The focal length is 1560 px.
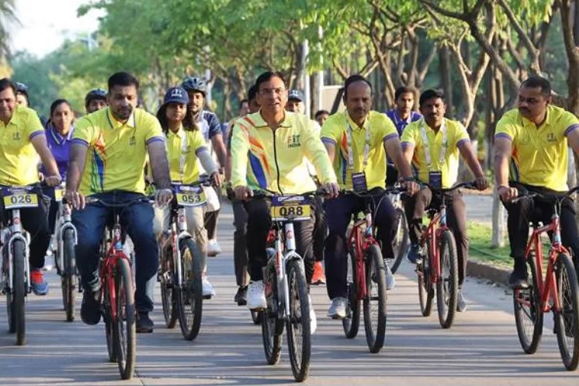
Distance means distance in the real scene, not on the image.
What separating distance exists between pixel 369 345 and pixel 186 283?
1553 mm

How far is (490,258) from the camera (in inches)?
659

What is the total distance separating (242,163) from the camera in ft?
32.8

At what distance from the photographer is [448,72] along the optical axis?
35.3 meters

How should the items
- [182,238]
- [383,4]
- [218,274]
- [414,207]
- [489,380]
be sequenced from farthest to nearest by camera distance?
[383,4]
[218,274]
[414,207]
[182,238]
[489,380]

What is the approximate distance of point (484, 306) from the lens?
13.5 m

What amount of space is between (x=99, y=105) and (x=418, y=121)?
13.8 ft

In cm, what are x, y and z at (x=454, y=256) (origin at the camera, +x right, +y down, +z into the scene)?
(124, 47, 1180)

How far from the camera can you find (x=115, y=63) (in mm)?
61060

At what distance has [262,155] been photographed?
10413 mm

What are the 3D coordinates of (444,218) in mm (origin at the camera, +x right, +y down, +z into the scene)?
(1220, 199, 12421)

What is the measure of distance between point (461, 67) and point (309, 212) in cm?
1348

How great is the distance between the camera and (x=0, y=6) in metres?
29.9

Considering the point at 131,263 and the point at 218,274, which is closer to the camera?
the point at 131,263

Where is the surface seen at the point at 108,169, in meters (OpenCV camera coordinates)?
(-1.18, -0.15, 10.22)

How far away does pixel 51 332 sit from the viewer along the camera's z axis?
38.6ft

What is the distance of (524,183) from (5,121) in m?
4.21

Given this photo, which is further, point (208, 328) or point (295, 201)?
point (208, 328)

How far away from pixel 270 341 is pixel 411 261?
5058 mm

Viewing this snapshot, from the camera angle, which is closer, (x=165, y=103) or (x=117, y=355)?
(x=117, y=355)

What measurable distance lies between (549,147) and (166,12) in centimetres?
2990

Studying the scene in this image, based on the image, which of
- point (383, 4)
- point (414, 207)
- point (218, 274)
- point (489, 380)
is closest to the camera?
point (489, 380)

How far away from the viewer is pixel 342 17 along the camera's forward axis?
85.6 ft
